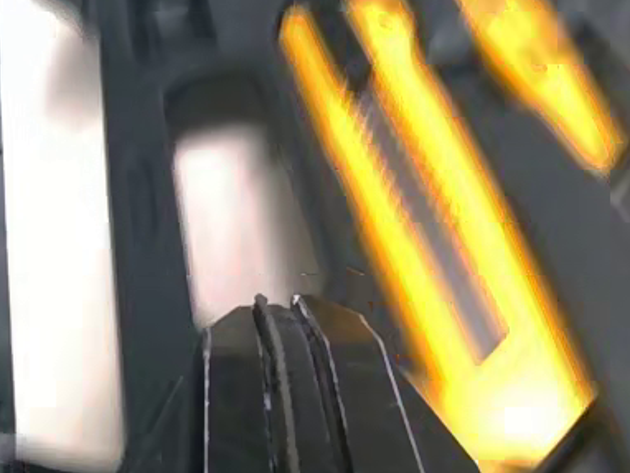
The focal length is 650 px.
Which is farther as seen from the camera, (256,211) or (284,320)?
(256,211)

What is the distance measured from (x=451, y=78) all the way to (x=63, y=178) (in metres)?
0.097

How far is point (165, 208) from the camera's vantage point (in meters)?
0.135

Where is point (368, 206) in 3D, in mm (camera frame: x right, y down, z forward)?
(11, -6, 136)

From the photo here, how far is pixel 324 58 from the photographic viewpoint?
16.3 centimetres

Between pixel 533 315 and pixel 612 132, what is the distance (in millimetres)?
49

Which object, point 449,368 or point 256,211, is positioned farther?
point 256,211

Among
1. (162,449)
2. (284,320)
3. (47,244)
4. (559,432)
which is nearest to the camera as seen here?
(162,449)

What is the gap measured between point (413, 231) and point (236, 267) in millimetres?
38

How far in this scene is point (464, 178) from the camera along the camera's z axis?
5.44 inches

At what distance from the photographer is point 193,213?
0.487 feet

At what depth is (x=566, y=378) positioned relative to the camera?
0.372 feet

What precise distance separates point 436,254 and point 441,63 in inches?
2.25

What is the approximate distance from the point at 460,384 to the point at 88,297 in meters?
0.077

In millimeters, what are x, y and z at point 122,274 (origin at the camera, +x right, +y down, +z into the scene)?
(-39, 8, 128)

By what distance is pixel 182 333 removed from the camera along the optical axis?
11.9cm

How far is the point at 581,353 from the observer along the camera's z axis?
11.6 centimetres

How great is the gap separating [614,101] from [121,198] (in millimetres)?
110

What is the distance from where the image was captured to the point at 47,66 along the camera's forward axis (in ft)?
0.590

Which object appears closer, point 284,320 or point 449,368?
point 284,320

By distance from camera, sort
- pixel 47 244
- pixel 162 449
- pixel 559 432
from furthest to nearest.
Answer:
pixel 47 244 → pixel 559 432 → pixel 162 449

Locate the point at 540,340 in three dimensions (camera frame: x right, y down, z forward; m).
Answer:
(0.039, 0.018, 0.117)

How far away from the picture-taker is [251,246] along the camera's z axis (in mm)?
143
